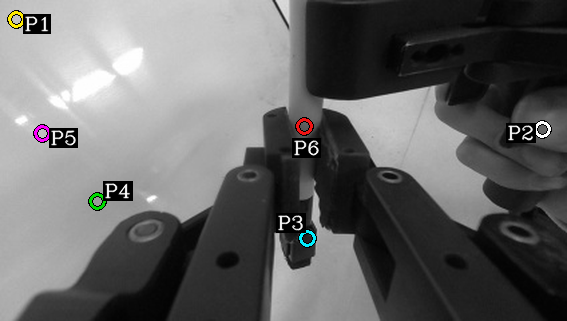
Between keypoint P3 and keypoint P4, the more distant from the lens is keypoint P4.
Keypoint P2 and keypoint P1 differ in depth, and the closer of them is keypoint P2.
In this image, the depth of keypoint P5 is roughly 0.127 m.
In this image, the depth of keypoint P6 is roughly 0.101 m.
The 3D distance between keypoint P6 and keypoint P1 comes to 0.135 m.
